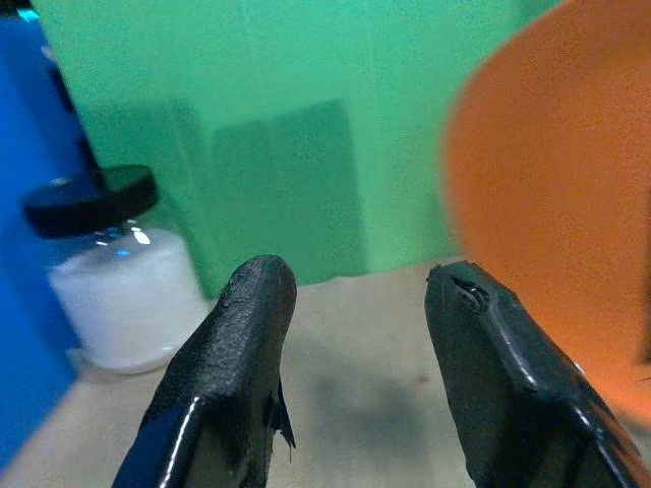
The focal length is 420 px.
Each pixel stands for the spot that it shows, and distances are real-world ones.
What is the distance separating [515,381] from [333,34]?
0.332m

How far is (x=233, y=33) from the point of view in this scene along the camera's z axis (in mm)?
325

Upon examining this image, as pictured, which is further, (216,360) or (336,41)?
(336,41)

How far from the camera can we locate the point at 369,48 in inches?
13.34

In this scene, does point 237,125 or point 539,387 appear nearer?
point 539,387

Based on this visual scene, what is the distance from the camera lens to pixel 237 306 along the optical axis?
73mm

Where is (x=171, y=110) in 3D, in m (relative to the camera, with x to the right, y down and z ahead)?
(-0.132, -0.113, 0.345)

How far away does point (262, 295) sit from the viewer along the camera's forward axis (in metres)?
0.077

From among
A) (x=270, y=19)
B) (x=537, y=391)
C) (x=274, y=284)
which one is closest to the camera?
(x=537, y=391)

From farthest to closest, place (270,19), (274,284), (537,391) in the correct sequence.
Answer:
(270,19) > (274,284) > (537,391)

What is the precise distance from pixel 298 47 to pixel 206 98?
8.6cm

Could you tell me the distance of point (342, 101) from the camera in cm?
35.6

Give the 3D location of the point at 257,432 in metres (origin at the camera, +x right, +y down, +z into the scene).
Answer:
(-0.012, 0.031, 0.068)

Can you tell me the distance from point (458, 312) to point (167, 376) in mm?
53

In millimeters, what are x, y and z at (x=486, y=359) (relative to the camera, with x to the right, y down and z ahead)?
(26, 19, 67)

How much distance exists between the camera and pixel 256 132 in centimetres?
36.0

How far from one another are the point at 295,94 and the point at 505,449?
332 millimetres

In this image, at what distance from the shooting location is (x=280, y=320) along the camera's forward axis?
82mm

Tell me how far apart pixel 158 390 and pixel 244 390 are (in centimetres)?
1.4

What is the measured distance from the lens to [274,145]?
367mm

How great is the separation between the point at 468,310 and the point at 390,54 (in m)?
0.318

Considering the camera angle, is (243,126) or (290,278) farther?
(243,126)

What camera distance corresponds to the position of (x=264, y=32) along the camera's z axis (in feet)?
1.071
